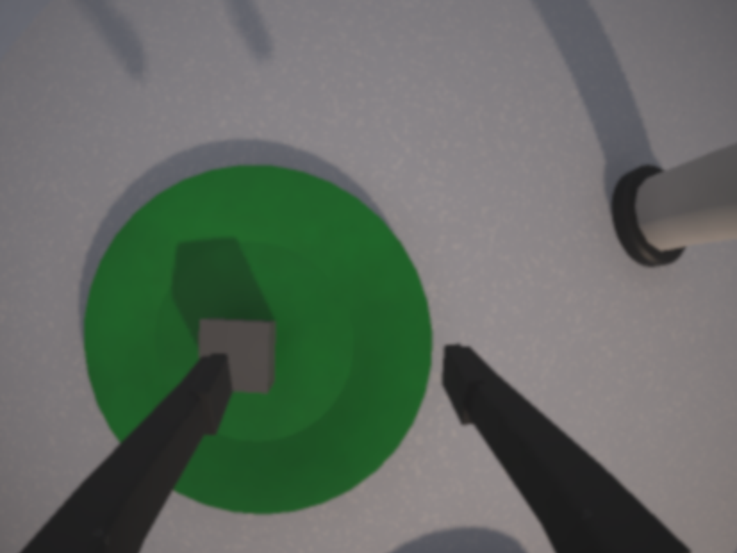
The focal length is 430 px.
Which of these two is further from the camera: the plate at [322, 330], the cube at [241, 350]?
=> the plate
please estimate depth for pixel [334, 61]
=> 0.309 meters
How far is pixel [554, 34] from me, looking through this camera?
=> 0.340 meters
